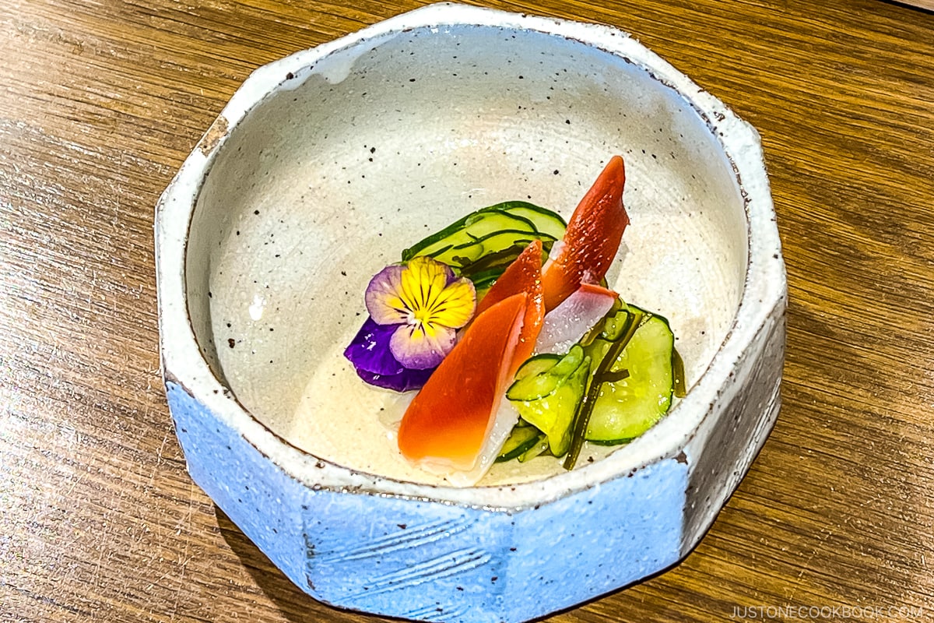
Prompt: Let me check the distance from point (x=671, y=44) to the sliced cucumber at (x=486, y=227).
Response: Around 92 mm, point to point.

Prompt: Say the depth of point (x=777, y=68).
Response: About 385 mm from the camera.

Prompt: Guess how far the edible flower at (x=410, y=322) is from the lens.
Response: About 317 mm.

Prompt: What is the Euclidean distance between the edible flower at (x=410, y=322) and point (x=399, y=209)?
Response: approx 42 mm

